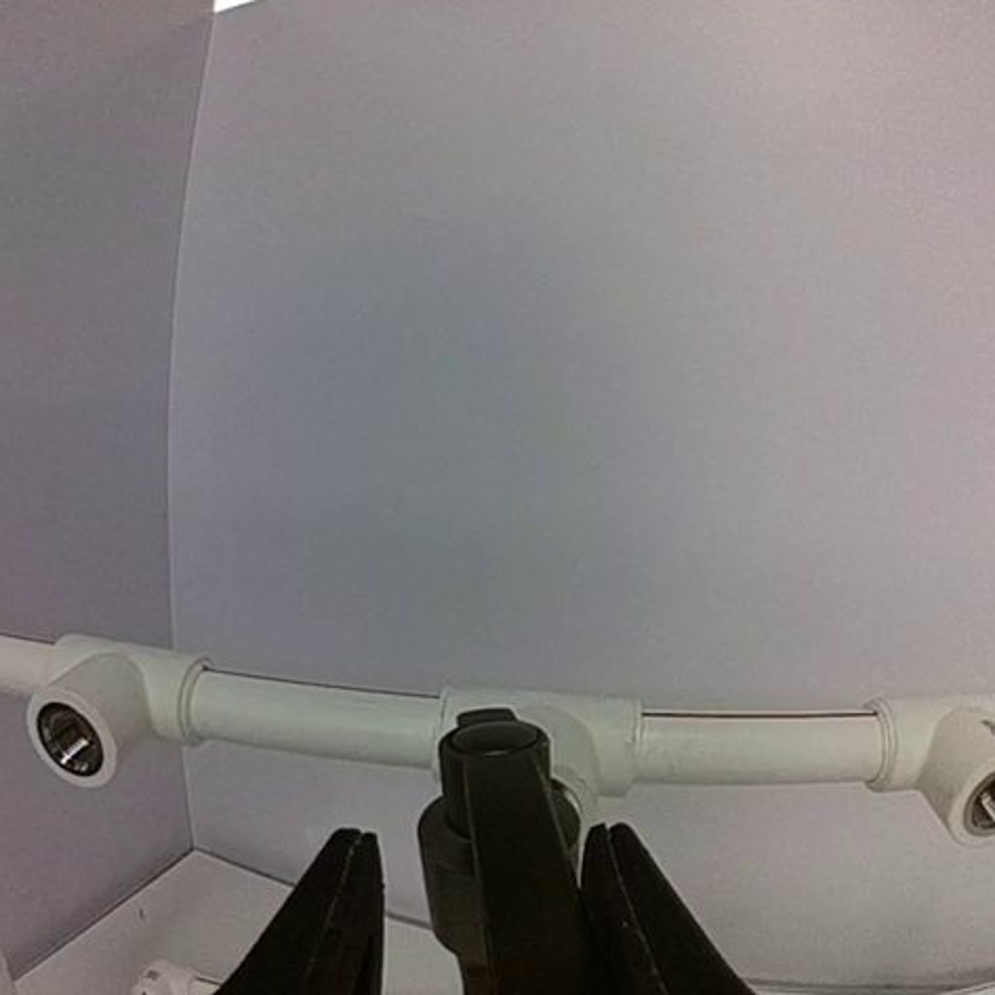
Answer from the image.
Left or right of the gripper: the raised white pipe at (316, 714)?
Left

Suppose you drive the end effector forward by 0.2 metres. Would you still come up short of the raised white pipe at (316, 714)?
No

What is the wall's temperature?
Can't tell from the photo.

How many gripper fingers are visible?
Two dark fingers.

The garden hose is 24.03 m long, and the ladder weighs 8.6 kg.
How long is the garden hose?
The garden hose is 24.03 m long.

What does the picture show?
A dark gripper and a black object with a round end are in front of a white pipe with T-shaped joints, which runs along a plain grey wall.

